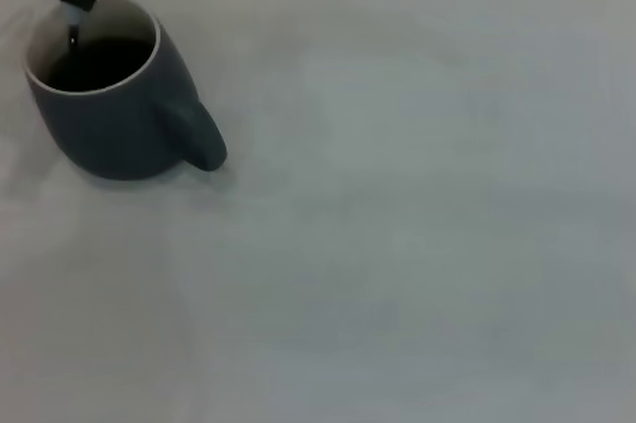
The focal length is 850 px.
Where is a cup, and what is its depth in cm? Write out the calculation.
Position in the image: (127, 129)
Endpoints: (51, 132), (183, 64)
Size in the image = √((183 - 51)² + (132 - 64)²) = 148 px
Real size ≈ 8.9 cm
Depth = focal length · real size / size in the image = 850 · 8.9 / 148 = 51.1 cm
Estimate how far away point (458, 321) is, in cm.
51.2
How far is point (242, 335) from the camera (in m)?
0.508
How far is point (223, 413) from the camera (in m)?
0.485
